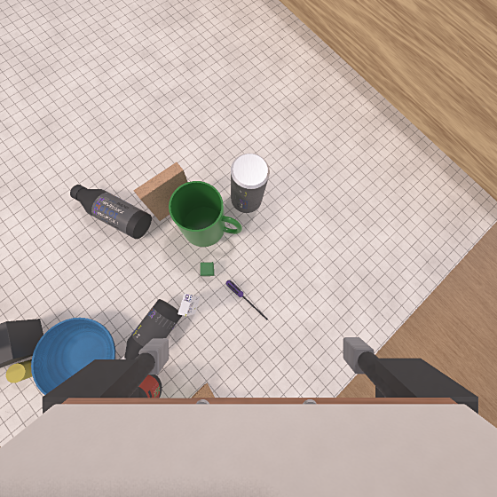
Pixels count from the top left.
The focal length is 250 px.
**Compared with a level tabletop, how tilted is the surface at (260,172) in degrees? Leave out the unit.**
0

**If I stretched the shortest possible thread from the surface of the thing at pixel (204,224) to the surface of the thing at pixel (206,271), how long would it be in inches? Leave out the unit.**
1.4

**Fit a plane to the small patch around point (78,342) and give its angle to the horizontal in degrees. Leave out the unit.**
2

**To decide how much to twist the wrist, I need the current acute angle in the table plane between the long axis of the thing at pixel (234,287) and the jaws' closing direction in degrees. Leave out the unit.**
43

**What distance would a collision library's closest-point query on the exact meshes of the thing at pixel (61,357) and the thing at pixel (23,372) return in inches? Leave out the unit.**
0.7

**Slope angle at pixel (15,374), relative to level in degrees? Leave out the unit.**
0

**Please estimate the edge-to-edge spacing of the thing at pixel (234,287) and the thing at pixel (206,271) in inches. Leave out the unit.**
1.0

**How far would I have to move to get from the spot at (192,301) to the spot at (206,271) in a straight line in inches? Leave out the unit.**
3.3

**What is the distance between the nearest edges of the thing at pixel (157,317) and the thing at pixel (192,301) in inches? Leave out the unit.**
0.3

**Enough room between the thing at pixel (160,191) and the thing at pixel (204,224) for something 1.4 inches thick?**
no

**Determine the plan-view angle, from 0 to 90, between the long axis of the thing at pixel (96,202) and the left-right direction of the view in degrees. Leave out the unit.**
28

